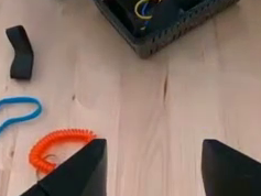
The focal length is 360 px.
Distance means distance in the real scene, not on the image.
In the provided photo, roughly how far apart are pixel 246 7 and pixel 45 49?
0.22 metres

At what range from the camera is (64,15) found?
1.287 ft

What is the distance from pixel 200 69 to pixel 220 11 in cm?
7.7

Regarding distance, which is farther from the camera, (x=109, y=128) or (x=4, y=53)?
(x=4, y=53)

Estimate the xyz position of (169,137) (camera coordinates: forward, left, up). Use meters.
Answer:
(0.320, -0.034, -0.035)

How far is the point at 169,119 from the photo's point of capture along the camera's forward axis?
327 millimetres

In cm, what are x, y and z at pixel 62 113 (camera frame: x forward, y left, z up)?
(33.7, 6.4, -1.5)

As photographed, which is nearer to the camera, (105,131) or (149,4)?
(105,131)

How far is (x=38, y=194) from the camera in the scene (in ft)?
0.23

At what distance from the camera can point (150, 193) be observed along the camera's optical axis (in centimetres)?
29.9

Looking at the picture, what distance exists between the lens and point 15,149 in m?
0.32

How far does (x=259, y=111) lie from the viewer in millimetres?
325

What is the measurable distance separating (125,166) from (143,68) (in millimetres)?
100

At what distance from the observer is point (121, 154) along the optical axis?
31.5 centimetres

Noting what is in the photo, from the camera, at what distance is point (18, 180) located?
31.1cm

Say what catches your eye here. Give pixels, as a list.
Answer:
- blue band (2, 121)

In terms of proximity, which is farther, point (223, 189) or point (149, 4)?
point (149, 4)

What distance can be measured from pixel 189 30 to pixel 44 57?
0.15 meters
